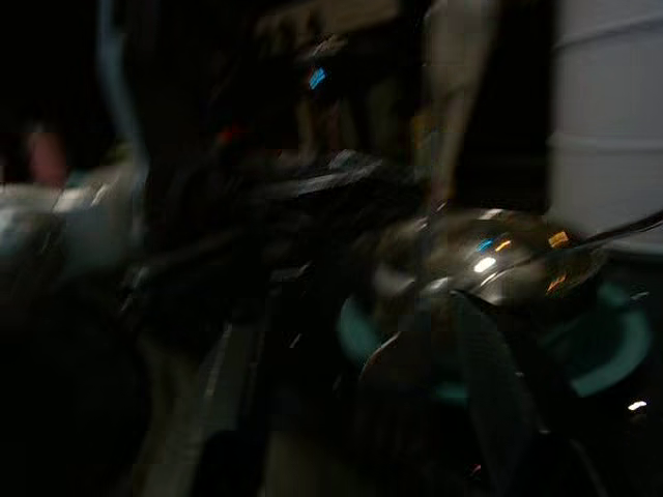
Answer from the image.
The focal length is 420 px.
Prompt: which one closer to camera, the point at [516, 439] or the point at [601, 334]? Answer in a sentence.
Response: The point at [516, 439] is nearer the lens.

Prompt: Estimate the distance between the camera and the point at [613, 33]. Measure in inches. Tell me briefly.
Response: 14.3 inches from the camera.

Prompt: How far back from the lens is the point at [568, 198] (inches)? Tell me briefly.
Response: Approximately 17.7 inches.

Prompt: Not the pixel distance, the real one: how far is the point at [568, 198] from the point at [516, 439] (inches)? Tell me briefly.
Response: 17.5 inches

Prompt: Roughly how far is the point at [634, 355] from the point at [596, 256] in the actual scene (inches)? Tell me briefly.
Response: About 2.4 inches apart.

